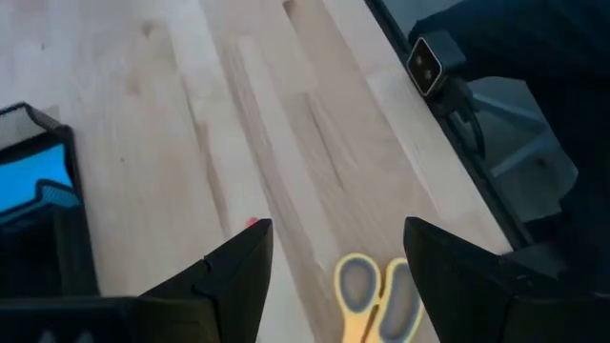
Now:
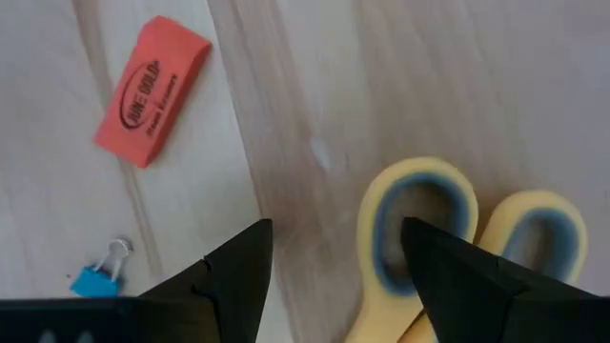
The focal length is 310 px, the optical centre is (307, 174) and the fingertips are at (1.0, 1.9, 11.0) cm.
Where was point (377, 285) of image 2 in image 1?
[348, 311]
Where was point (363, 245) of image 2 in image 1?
[338, 294]
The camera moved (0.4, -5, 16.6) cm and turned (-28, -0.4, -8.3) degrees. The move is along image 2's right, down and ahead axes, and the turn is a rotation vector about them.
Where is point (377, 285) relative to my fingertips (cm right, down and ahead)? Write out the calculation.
Match in image 1: (348, 311)
Lens distortion: small
Corrected for the turn = (348, 311) rotated by (28, 0.4, 8.3) degrees = (339, 156)
Disparity in y = 156 - 285 = -129 px
Pixels from centre = 156 - 174 = -18 px
Depth = (focal length * move down - pixels from centre * move ahead) / disparity = (310 * (-5) - (-18) * 16.6) / (-129) = (-1550 - (-298.8)) / (-129) = -1251.2 / (-129) = 9.7 cm
Right of the camera = (x - centre x) * depth / focal length = (377 - 307) * 9.7 / 310 = 2.2 cm
Down from the camera = (y - centre y) * depth / focal length = (285 - 174) * 9.7 / 310 = 3.5 cm
From the fingertips = (right, down, depth) - fingertips = (2.2, 3.5, 9.7) - (1.0, 1.9, 11.0) = (1.2, 1.6, -1.3) cm
Between the fingers? maybe
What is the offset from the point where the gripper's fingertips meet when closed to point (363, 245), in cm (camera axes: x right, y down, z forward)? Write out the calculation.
Match in image 1: (338, 294)
Lens distortion: small
Corrected for the turn = (338, 294) rotated by (28, 0.4, 8.3) degrees = (332, 140)
Disparity in y = 140 - 245 = -105 px
Pixels from centre = 140 - 174 = -34 px
Depth = (focal length * move down - pixels from centre * move ahead) / disparity = (310 * (-5) - (-34) * 16.6) / (-105) = (-1550 - (-564.4)) / (-105) = -985.6 / (-105) = 9.4 cm
Right of the camera = (x - centre x) * depth / focal length = (363 - 307) * 9.4 / 310 = 1.7 cm
Down from the camera = (y - centre y) * depth / focal length = (245 - 174) * 9.4 / 310 = 2.2 cm
From the fingertips = (right, down, depth) - fingertips = (1.7, 2.2, 9.4) - (1.0, 1.9, 11.0) = (0.7, 0.3, -1.6) cm
Between the fingers? yes
